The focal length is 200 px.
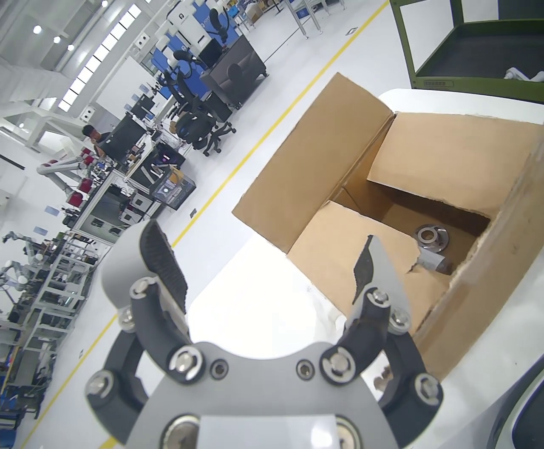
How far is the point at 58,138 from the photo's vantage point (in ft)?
15.74

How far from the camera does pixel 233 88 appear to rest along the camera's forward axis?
3082 millimetres

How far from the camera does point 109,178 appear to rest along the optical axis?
2763mm

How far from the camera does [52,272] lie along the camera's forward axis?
11.651 feet

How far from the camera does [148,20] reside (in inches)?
191.87

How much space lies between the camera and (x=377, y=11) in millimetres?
2168

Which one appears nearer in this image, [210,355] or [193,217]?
[210,355]

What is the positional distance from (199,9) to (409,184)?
4.20 m

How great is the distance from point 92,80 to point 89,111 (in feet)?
2.84

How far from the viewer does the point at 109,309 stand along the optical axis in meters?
2.74

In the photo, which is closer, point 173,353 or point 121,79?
point 173,353

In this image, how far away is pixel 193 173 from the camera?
3168 millimetres

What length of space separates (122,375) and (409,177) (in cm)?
37.9

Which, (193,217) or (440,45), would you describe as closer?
(440,45)

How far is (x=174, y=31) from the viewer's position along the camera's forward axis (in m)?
2.81

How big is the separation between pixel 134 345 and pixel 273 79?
3.70m

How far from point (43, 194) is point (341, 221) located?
22.613 ft

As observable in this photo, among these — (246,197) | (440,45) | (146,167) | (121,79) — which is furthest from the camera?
(121,79)

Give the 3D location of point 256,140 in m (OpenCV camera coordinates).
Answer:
(-0.100, -1.013, 2.391)

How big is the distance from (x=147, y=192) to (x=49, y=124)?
471.4cm

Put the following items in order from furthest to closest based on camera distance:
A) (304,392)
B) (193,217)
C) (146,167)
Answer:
(146,167) → (193,217) → (304,392)

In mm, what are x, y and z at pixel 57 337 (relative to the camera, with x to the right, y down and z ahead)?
(-3896, 2089, 3484)

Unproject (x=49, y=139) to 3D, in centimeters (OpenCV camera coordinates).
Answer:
(-548.3, -221.1, 472.3)
